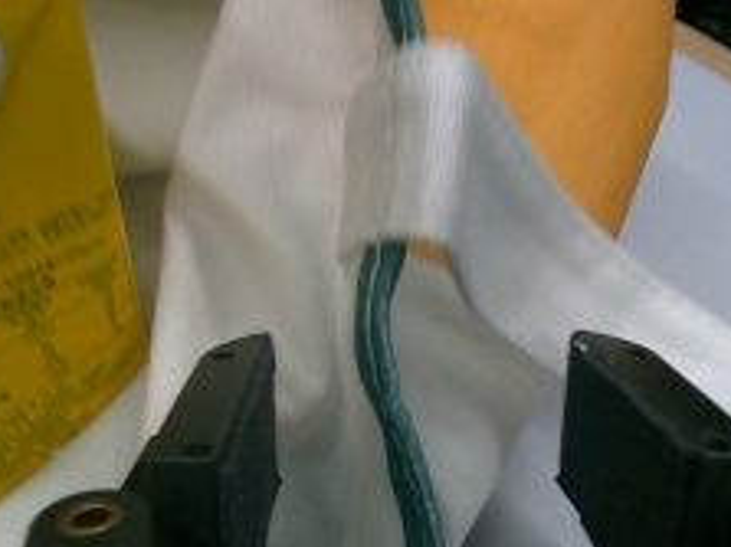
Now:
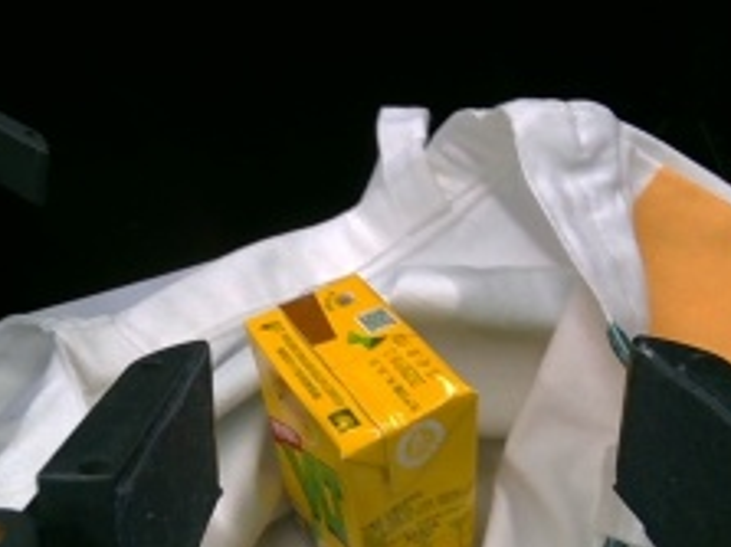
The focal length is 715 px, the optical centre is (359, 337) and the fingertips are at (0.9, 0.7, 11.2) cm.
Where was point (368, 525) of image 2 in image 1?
out of view
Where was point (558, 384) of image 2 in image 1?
[257, 26]
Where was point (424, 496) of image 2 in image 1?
[4, 221]
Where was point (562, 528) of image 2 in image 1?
[284, 268]
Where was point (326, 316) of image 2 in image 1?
out of view
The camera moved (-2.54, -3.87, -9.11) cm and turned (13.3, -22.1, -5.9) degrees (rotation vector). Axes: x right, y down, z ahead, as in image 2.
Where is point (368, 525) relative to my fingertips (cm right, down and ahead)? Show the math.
In image 1: out of view, so can't triangulate
Depth by eye: about 19.0 cm
Right of the camera = (x - centre x) * depth / focal length = (368 - 359) * 19.0 / 715 = 0.2 cm
Down from the camera = (y - centre y) * depth / focal length = (525 - 337) * 19.0 / 715 = 5.0 cm
From the fingertips = (right, down, depth) - fingertips = (0.2, 5.0, 19.0) - (0.9, 0.7, 11.2) = (-0.7, 4.3, 7.8) cm
Between the fingers? no
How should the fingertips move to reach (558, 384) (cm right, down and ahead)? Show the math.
In image 1: (257, 26)
Lens distortion: small
Corrected for the turn = (257, 26) rotated by (-13.3, 22.1, 5.9) degrees = (558, 210)
Shift in y = 210 - 384 = -174 px
Pixels from centre = 210 - 337 = -127 px
Depth = (focal length * move down - pixels from centre * move ahead) / shift = (715 * (-3.87) - (-127) * (-9.11)) / (-174) = (-2767.05 - 1156.97) / (-174) = -3924.02 / (-174) = 22.6 cm
Right of the camera = (x - centre x) * depth / focal length = (558 - 359) * 22.6 / 715 = 6.3 cm
Down from the camera = (y - centre y) * depth / focal length = (384 - 337) * 22.6 / 715 = 1.5 cm
From the fingertips = (right, down, depth) - fingertips = (6.3, 1.5, 22.6) - (0.9, 0.7, 11.2) = (5.4, 0.8, 11.4) cm
Between the fingers? no
